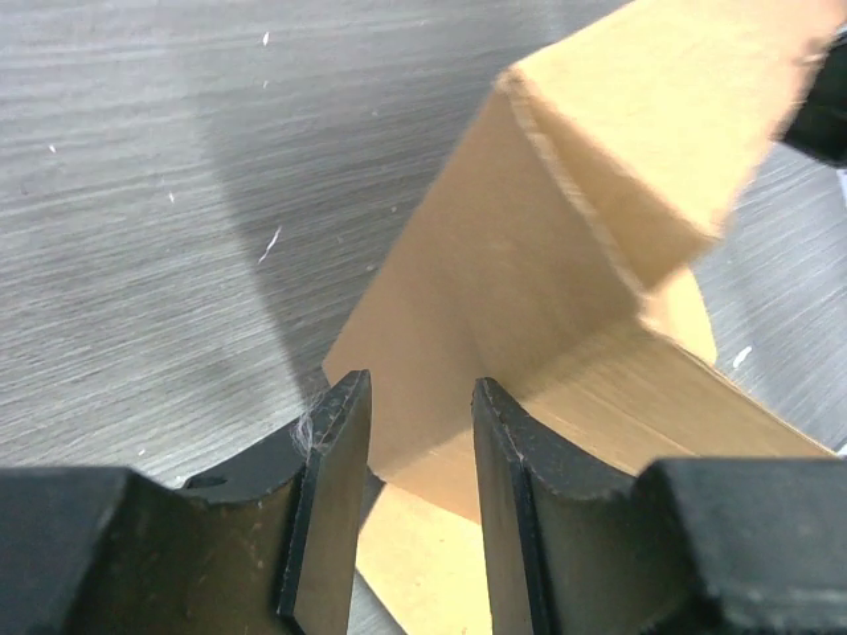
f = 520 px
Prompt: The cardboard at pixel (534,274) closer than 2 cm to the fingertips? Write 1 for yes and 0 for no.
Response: 0

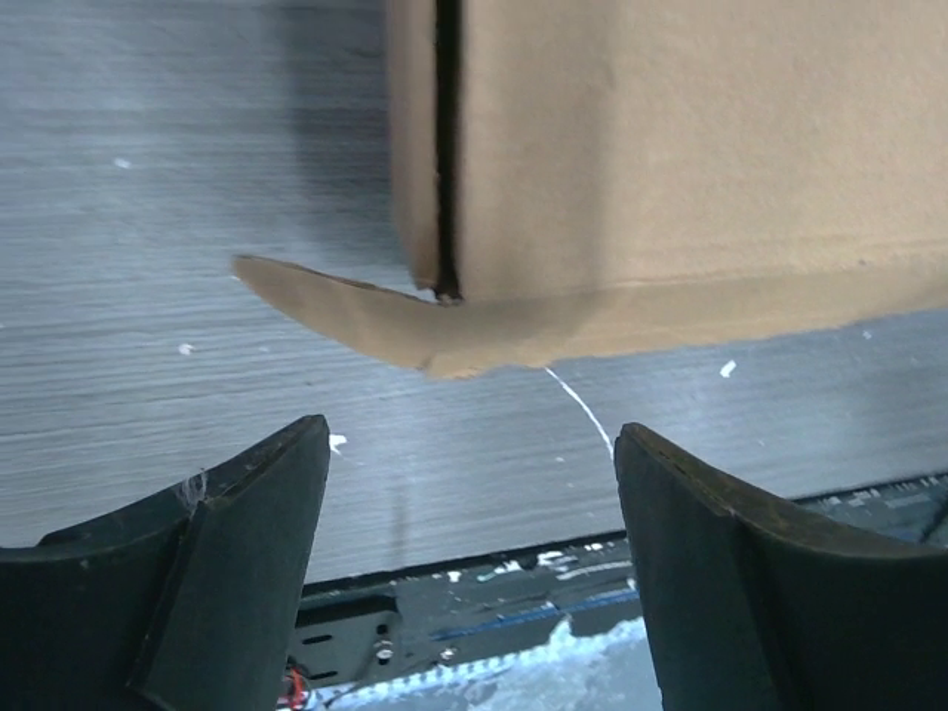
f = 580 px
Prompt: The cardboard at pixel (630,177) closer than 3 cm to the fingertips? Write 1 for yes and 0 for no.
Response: 0

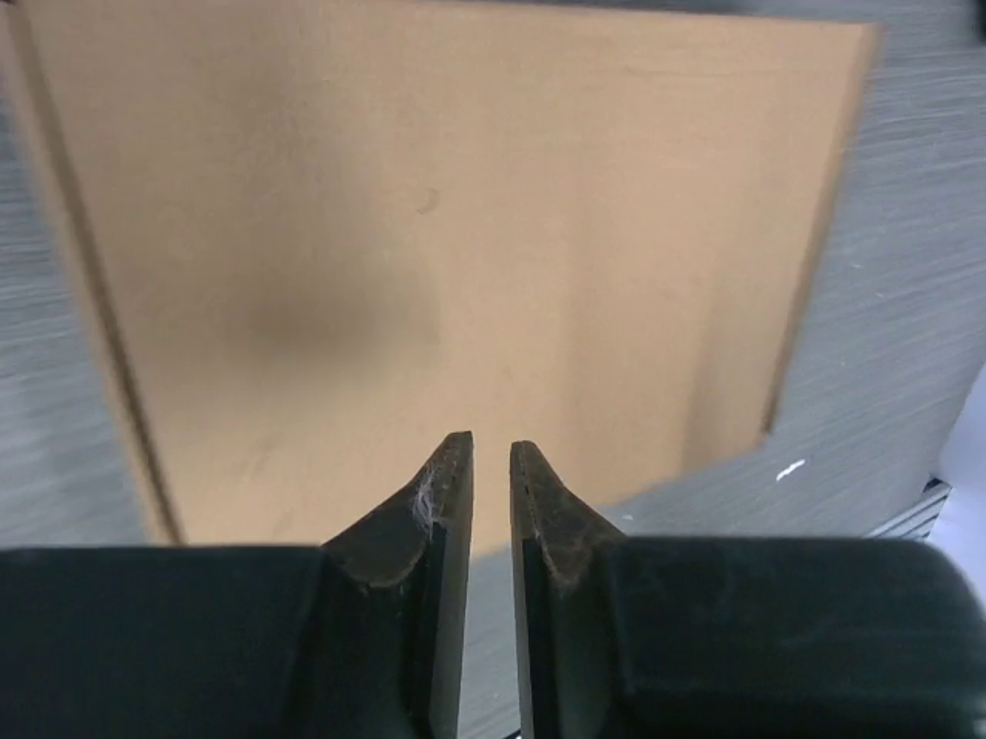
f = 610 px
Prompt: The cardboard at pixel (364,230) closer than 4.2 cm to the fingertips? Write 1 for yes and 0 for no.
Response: 0

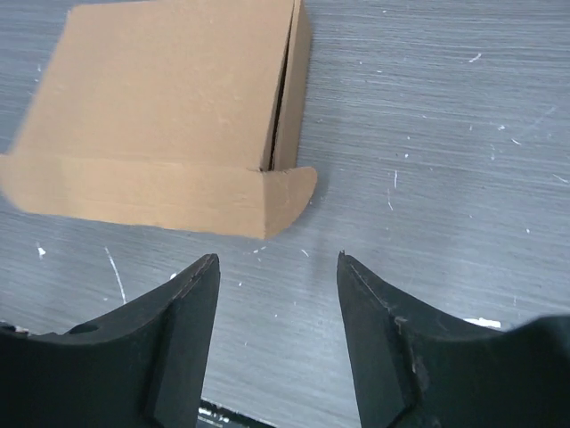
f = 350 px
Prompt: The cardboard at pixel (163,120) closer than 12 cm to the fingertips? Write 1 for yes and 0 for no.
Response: 0

